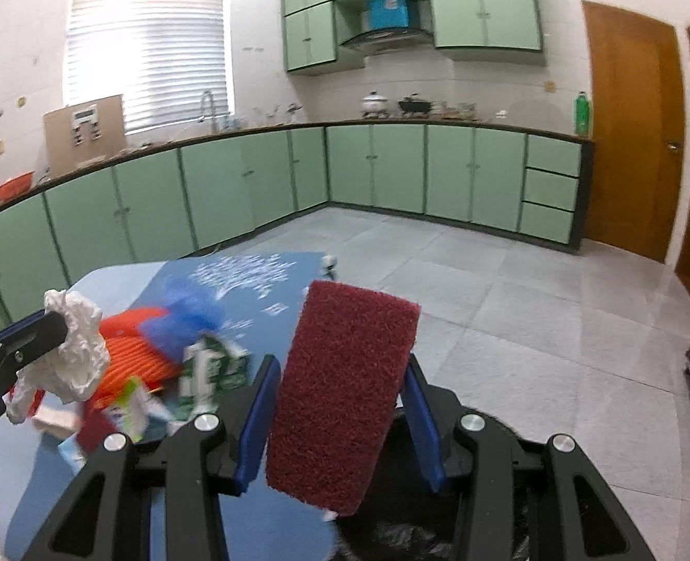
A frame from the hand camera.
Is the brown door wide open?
No, it's closed.
What is the true 3D distance from the spot at 257,345 to the blue table runner located at 246,275? Spell it out.
nineteen centimetres
Is the spot at 433,50 nearer than 110 centimetres to the camera or not?
nope
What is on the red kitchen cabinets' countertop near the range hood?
The kitchen cabinets are green, not red, and pots sit on the counter near the range hood.
I need to know which of the spot at 147,196 and the spot at 444,167 is farther from the camera.
the spot at 444,167
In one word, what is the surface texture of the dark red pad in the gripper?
Rough
Next: the blue table runner located at 246,275 or the spot at 257,345, which is closer to the camera?
the spot at 257,345
